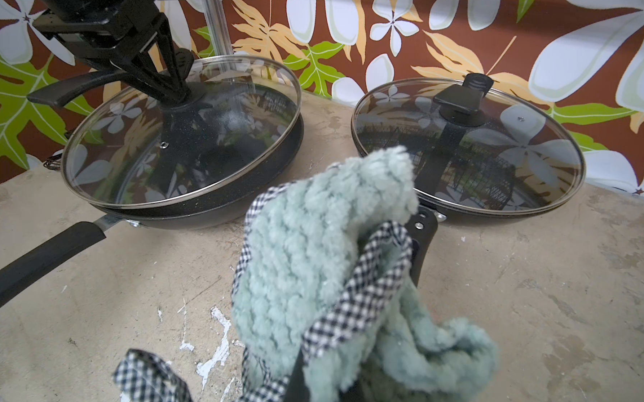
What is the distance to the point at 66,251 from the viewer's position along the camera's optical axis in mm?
226

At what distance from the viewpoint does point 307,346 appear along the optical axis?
6.3 cm

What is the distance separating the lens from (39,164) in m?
0.483

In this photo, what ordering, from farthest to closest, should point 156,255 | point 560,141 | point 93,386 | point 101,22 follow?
1. point 560,141
2. point 156,255
3. point 93,386
4. point 101,22

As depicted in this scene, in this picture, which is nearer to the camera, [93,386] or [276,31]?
[93,386]

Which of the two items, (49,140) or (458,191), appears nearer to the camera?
(458,191)

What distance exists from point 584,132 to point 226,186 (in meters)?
0.588

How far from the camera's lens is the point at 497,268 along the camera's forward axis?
319 millimetres

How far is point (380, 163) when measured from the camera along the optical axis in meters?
0.080

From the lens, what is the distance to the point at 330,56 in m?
0.583

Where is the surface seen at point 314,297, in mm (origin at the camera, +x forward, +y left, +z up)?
(72, 2, -27)

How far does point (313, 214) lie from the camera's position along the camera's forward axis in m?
0.079

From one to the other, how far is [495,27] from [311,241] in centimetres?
51.7

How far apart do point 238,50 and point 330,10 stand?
33.3 centimetres

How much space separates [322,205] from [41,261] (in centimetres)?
28.7

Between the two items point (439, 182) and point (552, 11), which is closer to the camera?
point (439, 182)

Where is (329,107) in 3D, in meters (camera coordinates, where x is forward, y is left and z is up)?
(0.579, -0.018, 0.205)

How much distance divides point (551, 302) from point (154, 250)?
512mm

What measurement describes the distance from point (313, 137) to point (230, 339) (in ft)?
1.209

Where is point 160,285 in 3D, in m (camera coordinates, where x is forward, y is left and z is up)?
(0.302, 0.202, -0.099)

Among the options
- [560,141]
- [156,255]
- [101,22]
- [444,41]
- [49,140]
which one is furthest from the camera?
[49,140]

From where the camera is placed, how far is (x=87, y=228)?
244 mm

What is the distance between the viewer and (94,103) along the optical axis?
52.4 centimetres
